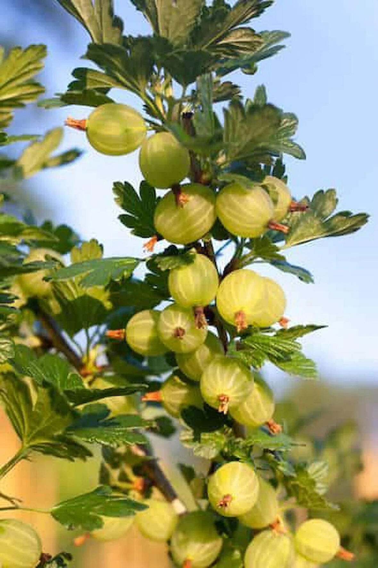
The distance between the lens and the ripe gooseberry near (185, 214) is 31.1 cm.
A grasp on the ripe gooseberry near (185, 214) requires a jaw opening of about 2.0 cm.
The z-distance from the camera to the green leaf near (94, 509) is 32.0 cm.
